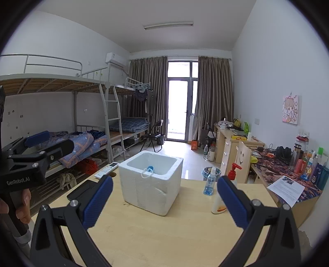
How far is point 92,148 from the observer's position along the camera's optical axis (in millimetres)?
1599

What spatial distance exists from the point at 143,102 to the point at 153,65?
131.7 centimetres

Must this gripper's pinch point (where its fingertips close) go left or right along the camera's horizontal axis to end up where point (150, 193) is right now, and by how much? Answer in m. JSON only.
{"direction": "left", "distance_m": 0.045}

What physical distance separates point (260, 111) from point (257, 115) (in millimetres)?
131

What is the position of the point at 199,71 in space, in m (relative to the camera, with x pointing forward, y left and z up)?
(3.227, -1.045, 2.038)

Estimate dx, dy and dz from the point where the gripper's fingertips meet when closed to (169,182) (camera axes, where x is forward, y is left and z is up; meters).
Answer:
(0.212, -0.012, -0.083)

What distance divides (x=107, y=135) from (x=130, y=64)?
3.192 meters

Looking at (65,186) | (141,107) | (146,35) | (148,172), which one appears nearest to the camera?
(148,172)

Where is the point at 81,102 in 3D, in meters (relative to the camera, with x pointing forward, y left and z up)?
(2.303, 1.870, 0.830)

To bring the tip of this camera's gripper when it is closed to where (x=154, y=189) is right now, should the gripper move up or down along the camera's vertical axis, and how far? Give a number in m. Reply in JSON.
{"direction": "down", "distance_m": 0.109}

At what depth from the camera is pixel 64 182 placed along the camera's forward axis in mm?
1235

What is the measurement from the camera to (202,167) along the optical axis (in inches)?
92.74

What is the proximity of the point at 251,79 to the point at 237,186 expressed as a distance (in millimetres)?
2323

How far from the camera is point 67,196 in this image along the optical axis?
1.197 ft

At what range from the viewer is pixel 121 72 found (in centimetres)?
344.6

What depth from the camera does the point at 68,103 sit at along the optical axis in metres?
1.956

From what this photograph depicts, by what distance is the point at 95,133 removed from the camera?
6.181 feet

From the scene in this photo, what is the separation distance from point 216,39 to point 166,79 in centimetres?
199.8

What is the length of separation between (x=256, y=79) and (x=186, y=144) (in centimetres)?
268.3

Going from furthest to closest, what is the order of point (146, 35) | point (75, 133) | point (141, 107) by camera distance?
point (141, 107), point (146, 35), point (75, 133)

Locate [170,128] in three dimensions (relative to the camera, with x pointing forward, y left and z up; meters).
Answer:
(4.052, -0.185, 0.372)

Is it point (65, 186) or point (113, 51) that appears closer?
point (65, 186)

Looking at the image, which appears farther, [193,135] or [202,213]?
[193,135]

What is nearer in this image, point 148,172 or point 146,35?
point 148,172

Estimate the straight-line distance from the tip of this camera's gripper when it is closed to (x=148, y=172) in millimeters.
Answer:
246

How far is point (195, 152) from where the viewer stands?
3.182 metres

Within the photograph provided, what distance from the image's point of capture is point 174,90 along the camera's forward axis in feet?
12.288
